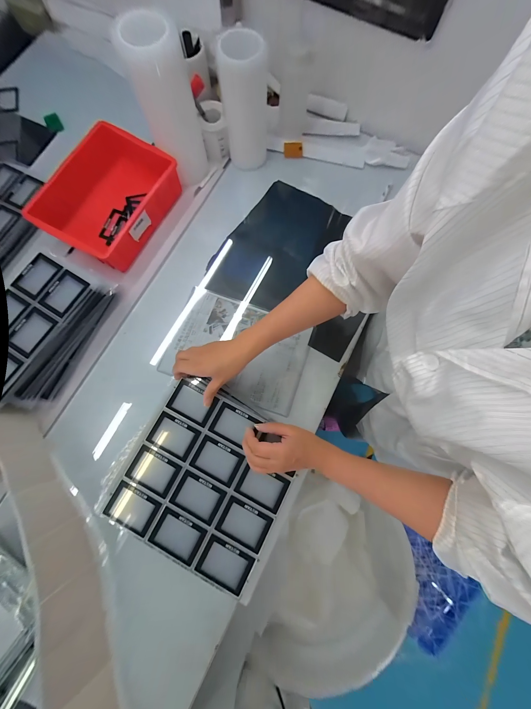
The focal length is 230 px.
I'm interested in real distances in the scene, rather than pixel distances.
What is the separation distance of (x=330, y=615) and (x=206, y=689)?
37.3cm

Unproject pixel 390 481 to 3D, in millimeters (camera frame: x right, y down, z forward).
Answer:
(180, 183, 327)

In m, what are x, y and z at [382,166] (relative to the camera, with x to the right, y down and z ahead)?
(0.306, -0.491, 0.594)

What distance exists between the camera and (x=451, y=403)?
0.204 m

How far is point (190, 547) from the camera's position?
1.270 feet

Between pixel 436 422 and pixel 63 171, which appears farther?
pixel 63 171

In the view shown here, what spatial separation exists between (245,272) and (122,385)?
98.6 centimetres

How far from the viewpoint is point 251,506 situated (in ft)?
1.320

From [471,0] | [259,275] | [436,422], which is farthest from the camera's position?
[259,275]

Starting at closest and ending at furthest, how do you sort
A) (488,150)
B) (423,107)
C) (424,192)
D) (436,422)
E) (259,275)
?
(488,150) < (424,192) < (436,422) < (423,107) < (259,275)

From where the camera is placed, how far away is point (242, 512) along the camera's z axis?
0.398m

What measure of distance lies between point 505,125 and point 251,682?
1033 mm

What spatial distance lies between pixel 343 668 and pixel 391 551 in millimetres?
301

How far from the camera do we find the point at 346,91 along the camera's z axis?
0.544m

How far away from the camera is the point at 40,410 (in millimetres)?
482

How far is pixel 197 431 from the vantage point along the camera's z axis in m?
0.426

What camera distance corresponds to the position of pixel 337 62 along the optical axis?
1.659 ft

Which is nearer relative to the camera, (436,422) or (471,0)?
(436,422)

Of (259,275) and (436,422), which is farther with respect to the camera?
(259,275)

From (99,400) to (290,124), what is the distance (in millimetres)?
865

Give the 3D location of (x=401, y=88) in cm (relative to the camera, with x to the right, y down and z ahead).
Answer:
(31.5, -61.5, 52.6)

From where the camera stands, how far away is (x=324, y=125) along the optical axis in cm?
64.0
